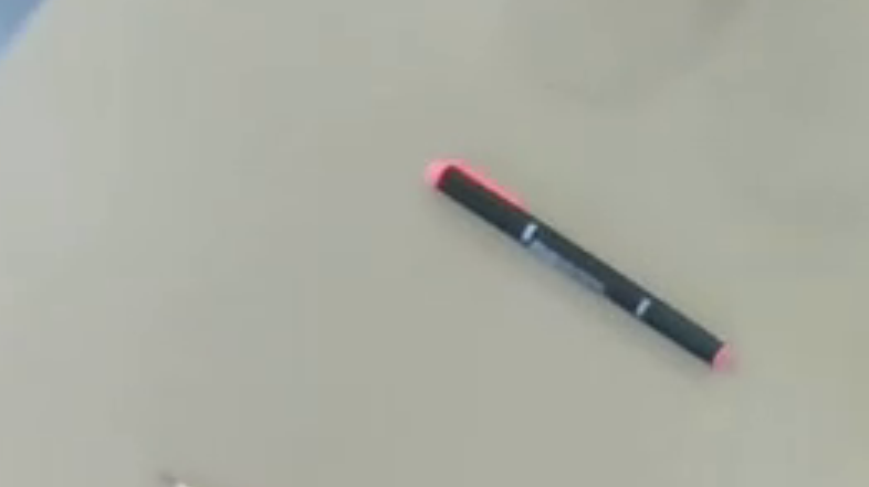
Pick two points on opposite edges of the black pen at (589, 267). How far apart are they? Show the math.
Physical size ≈ 13.9 cm
Opposite edges: (431, 164), (731, 360)
Size in pixels = √((731 - 431)² + (360 - 164)²) = 358 px
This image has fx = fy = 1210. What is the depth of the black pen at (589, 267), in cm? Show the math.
Distance = focal length × physical size / size in pixels = 1210 × 13.9 / 358 = 47.0 cm
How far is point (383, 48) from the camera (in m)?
0.498
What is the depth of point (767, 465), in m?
0.434
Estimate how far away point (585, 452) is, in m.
0.443
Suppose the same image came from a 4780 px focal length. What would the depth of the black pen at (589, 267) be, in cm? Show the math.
Distance = focal length × physical size / size in pixels = 4780 × 13.9 / 358 = 185.6 cm
